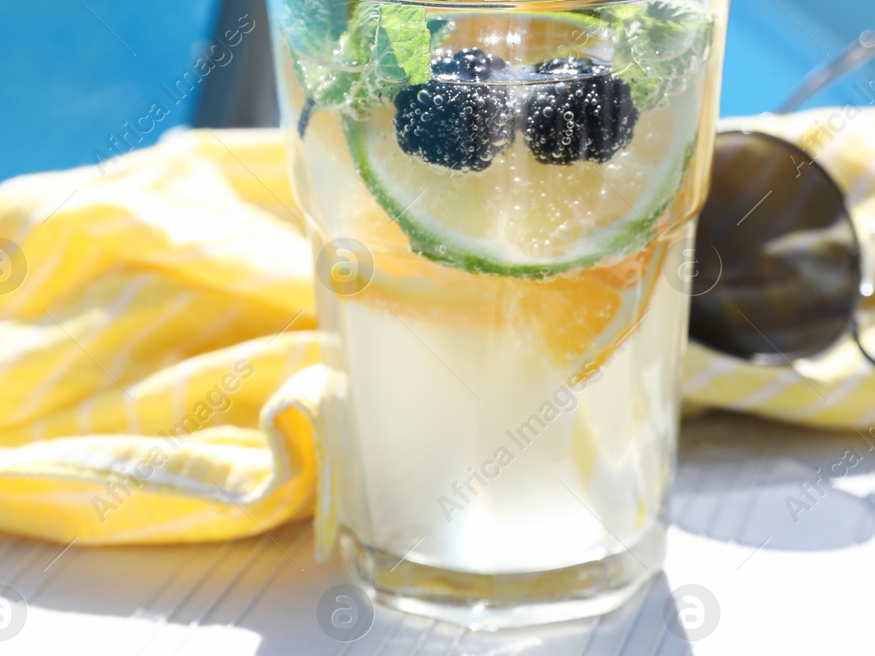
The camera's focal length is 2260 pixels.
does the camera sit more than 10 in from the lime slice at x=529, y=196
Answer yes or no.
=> Yes
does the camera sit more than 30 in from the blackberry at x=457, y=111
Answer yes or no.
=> No
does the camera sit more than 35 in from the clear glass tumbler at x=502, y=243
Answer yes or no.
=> No
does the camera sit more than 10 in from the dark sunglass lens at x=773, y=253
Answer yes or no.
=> Yes
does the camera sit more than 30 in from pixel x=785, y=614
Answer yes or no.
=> No
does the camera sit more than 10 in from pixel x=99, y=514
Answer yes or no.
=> Yes
